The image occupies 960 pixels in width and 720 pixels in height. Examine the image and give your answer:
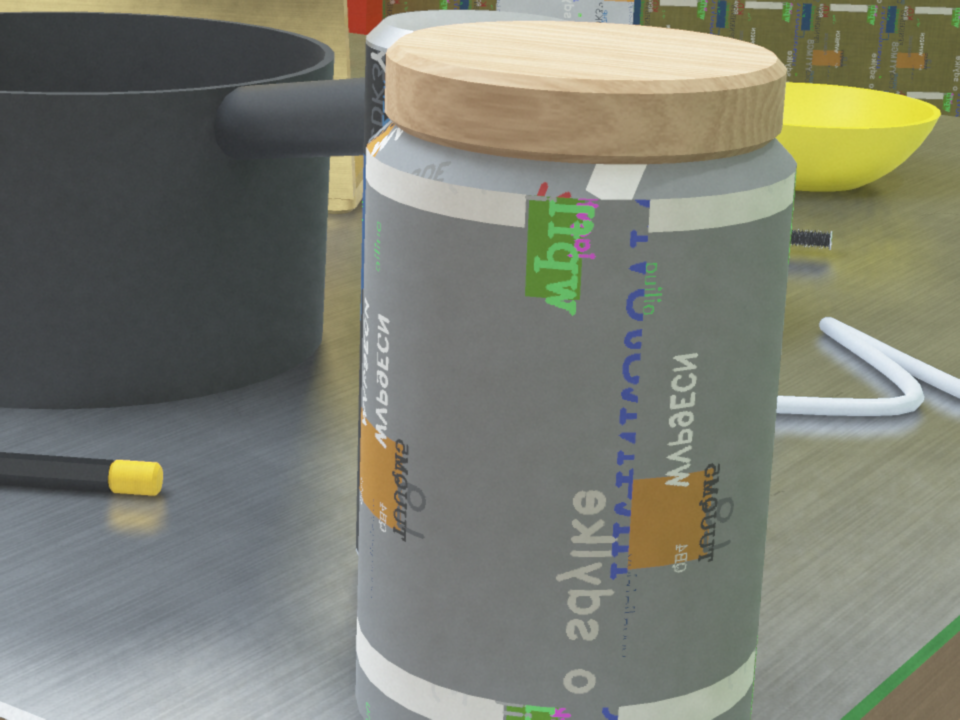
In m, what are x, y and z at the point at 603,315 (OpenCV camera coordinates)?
(0.022, -0.008, 0.365)

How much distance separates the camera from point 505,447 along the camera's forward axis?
0.374 metres

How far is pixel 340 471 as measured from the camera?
0.573m

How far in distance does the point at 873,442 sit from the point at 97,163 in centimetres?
24.2

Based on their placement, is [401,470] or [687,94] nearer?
[687,94]

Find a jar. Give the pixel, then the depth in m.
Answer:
(569,372), 0.368 m

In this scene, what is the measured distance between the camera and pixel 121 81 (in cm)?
74.9

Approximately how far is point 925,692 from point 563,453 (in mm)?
150

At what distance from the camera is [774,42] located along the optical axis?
166.09 inches

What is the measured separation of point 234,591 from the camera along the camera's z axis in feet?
1.614

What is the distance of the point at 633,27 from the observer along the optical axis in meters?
0.421

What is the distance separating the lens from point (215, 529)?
1.735ft

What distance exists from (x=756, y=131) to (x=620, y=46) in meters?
0.037

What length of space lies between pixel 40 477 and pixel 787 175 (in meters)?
0.249

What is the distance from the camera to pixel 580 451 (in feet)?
1.221

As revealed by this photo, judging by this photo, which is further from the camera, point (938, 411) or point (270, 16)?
point (270, 16)

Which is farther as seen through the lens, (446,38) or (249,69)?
(249,69)

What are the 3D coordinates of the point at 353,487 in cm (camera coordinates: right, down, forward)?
(-3.4, 3.5, 56.1)
